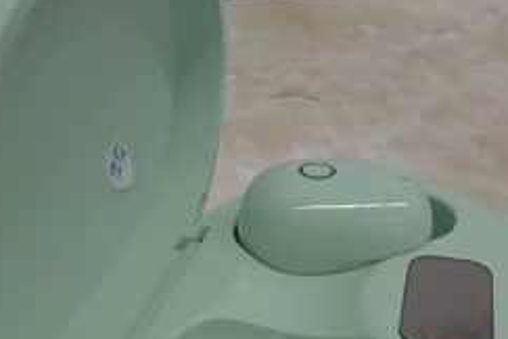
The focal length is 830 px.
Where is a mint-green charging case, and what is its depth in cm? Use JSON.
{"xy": [47, 275], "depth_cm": 7.6}
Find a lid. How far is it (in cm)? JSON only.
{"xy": [40, 134], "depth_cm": 7.8}
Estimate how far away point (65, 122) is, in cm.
8.2
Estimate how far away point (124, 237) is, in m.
0.092
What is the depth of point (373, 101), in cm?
46.5
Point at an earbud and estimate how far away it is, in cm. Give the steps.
Pixel: (316, 218)
Endpoints: (239, 218), (431, 218)
Size in the image = 431 - 239 = 192 px
Physical size ~ 2.1 cm
Distance from the camera = focal length * physical size / size in the image = 830 * 2.1 / 192 = 9.1 cm
